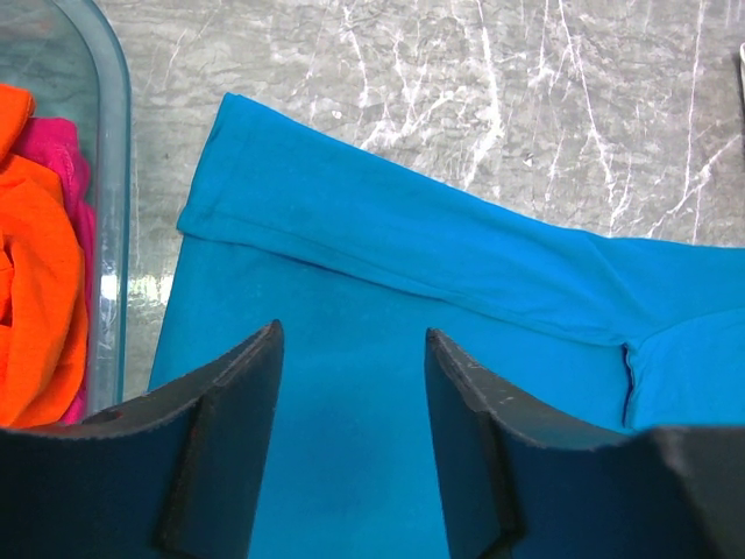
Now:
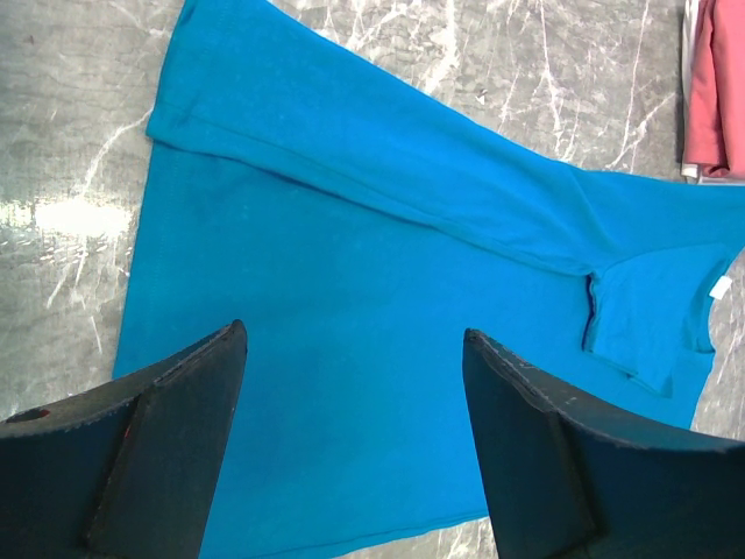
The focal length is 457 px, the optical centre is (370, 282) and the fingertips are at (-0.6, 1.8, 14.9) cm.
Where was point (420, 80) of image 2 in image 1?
[469, 152]
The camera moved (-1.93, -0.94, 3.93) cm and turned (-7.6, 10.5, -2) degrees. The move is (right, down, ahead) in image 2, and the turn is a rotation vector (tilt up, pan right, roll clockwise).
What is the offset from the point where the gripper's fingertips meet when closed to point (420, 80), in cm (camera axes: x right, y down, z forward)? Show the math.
Match in image 1: (469, 152)
Lens distortion: small
Corrected for the turn = (469, 152) rotated by (7.6, -10.5, 2) degrees = (392, 90)
Shift in x = 392 - 420 = -28 px
Pixels from centre = 392 - 370 = 22 px
Depth = (focal length × move right - pixels from centre × move ahead) / shift = (457 × (-1.93) - 22 × 3.93) / (-28) = (-882.01 - 86.46) / (-28) = -968.47 / (-28) = 34.6 cm
Right of the camera = (x - centre x) × depth / focal length = (420 - 370) × 34.6 / 457 = 3.8 cm
Down from the camera = (y - centre y) × depth / focal length = (80 - 282) × 34.6 / 457 = -15.3 cm
Offset = (right, down, depth) - fingertips = (3.8, -15.3, 34.6) - (-0.6, 1.8, 14.9) = (4.4, -17.1, 19.7) cm
Between the fingers? no
